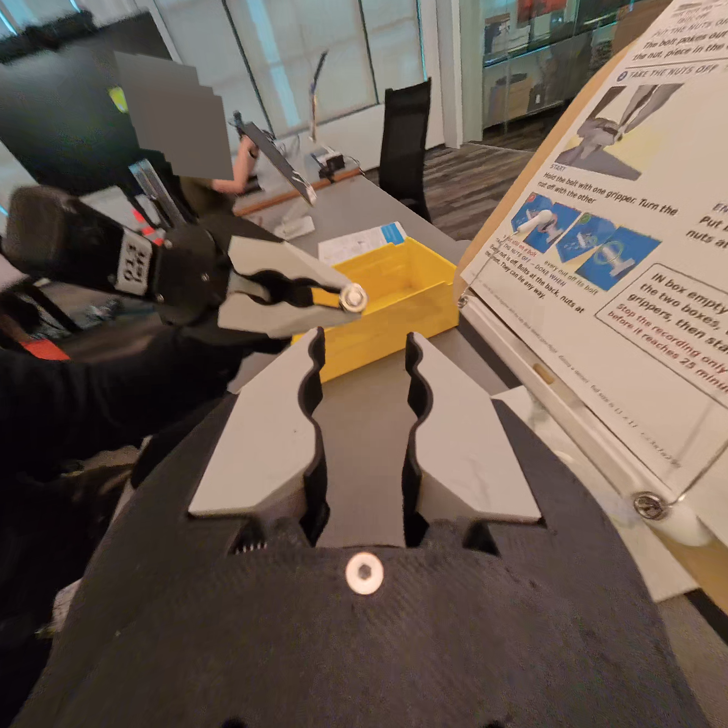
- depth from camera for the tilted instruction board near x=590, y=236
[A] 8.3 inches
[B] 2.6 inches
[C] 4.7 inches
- [A] 8.3 inches
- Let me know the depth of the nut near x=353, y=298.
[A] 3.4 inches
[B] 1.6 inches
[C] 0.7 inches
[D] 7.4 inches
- [D] 7.4 inches
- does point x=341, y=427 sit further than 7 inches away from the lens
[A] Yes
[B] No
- [A] Yes
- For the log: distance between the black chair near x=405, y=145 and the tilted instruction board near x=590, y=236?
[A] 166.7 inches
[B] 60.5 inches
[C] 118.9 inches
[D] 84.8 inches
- [B] 60.5 inches
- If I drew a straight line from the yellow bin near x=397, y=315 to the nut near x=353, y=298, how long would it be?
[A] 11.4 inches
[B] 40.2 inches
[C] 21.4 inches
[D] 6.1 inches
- [A] 11.4 inches
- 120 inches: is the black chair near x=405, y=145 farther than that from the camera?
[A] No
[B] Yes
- [A] No
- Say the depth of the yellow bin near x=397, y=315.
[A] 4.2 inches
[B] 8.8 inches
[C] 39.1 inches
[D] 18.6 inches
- [D] 18.6 inches
